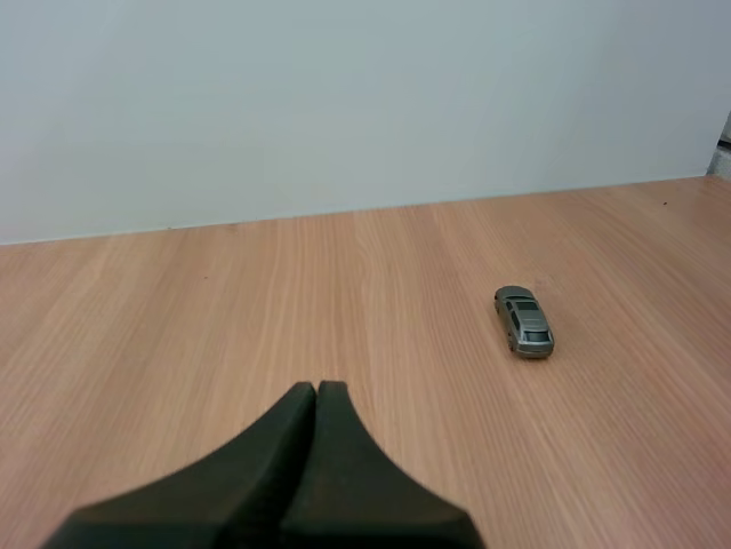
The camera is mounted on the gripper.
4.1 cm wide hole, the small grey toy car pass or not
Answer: yes
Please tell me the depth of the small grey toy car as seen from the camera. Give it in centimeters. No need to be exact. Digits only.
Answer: 29
